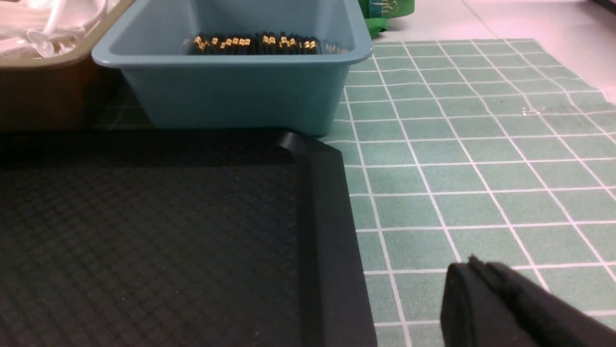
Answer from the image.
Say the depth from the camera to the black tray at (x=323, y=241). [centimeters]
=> Looks like 26.7 centimeters.
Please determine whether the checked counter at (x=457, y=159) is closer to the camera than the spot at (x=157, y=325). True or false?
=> False.
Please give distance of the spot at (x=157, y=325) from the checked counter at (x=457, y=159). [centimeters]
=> Close to 27.1 centimeters.
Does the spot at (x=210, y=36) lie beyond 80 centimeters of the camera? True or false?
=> False.
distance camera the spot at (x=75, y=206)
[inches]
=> 13.0 inches or so.
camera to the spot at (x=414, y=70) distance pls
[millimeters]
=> I'd say 520 millimeters.
